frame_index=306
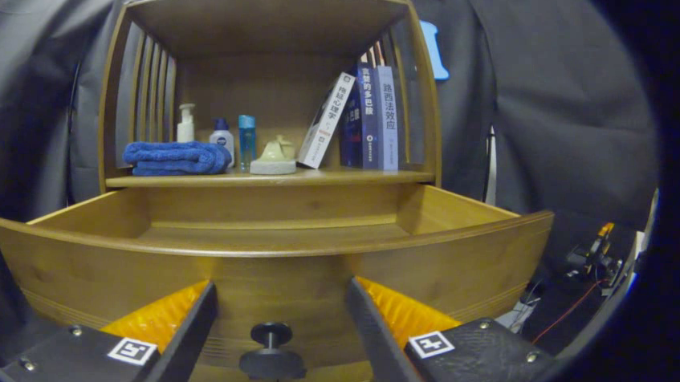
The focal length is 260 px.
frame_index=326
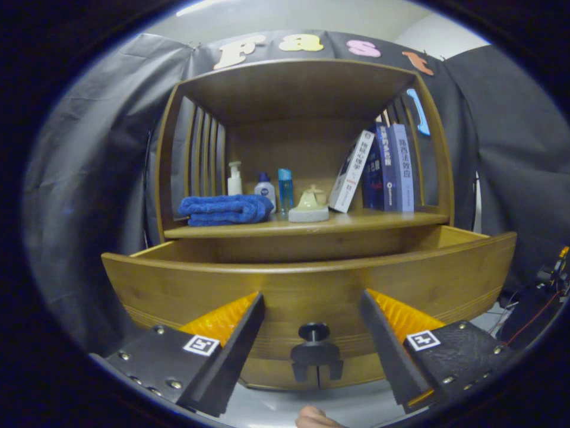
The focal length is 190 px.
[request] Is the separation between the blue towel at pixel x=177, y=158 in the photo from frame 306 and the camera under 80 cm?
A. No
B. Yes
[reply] B
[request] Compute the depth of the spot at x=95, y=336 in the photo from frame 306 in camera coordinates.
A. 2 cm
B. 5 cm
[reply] B
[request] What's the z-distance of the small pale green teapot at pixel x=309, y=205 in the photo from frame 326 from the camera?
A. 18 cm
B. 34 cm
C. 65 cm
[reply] B
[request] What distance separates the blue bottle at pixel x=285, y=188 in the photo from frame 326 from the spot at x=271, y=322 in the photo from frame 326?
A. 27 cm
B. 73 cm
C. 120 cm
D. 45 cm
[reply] D
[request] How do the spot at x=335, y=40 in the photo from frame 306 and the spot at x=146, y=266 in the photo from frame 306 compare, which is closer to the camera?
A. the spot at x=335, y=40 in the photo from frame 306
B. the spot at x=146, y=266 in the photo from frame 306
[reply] B
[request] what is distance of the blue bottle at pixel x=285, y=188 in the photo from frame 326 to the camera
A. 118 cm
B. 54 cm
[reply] B
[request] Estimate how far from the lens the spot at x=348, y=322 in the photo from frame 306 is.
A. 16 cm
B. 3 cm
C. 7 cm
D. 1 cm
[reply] A
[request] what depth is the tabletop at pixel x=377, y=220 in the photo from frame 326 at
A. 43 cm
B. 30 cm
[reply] B
